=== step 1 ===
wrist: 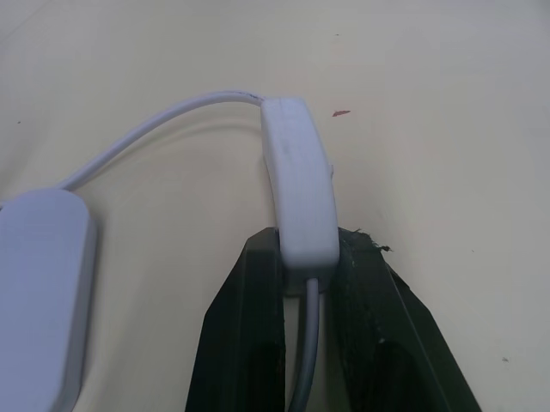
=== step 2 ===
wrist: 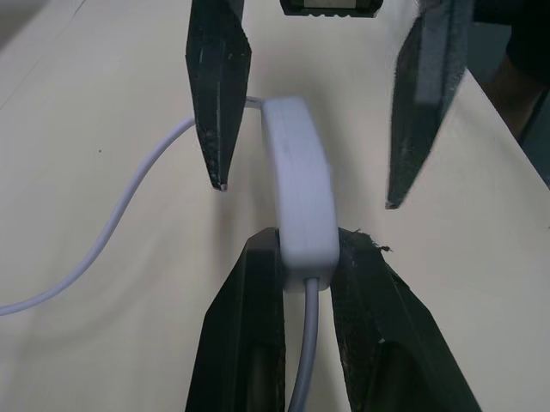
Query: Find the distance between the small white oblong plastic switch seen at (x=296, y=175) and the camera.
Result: ~3.3in
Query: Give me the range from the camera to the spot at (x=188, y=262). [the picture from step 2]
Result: ~7.0in
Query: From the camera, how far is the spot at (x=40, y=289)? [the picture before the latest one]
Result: ~3.7in
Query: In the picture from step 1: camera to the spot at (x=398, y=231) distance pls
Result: ~4.2in
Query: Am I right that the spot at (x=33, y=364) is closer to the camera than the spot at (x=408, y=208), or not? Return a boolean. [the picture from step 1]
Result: true
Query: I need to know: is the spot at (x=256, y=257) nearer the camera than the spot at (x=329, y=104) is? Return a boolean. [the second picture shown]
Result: true
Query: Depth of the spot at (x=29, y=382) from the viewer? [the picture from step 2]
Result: ~6.0in
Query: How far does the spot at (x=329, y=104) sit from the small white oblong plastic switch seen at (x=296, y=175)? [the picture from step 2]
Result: ~6.9in
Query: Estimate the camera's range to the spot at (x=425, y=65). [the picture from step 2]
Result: ~3.5in
